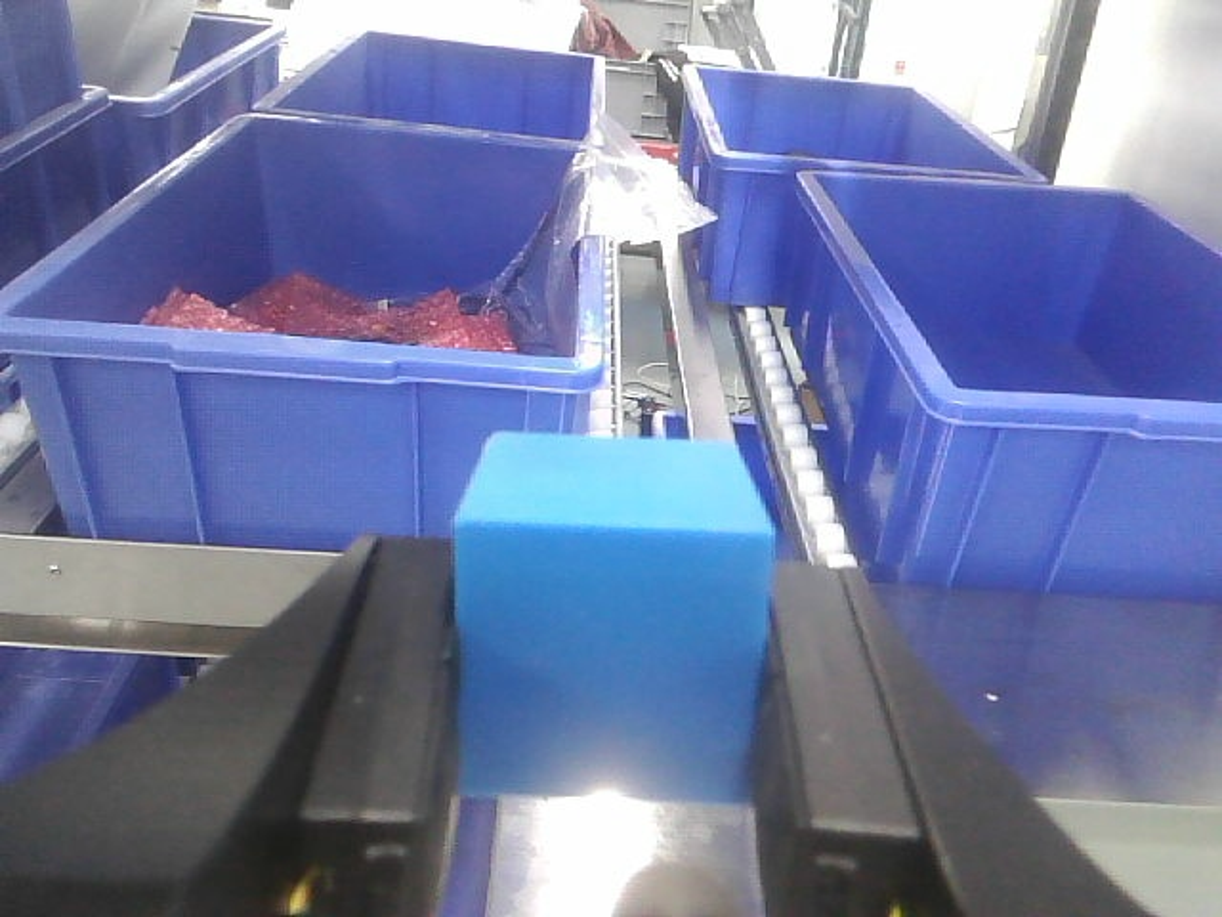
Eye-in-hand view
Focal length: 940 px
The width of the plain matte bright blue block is 3.3 cm.
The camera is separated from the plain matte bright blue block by 10.1 cm.
